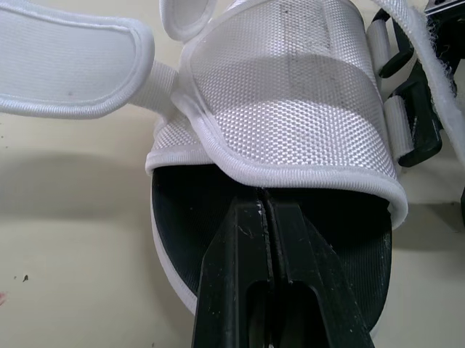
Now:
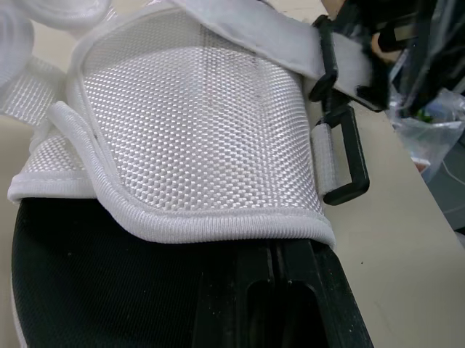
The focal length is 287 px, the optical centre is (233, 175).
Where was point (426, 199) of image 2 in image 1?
out of view
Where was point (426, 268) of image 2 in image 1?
out of view
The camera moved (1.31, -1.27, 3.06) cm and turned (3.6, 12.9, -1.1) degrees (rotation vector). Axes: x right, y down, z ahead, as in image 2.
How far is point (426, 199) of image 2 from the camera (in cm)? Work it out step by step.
Match in image 1: out of view, so can't triangulate
Depth by eye ≈ 14.3 cm
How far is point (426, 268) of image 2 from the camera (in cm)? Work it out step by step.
Match in image 1: out of view, so can't triangulate
Depth by eye ≈ 11.8 cm
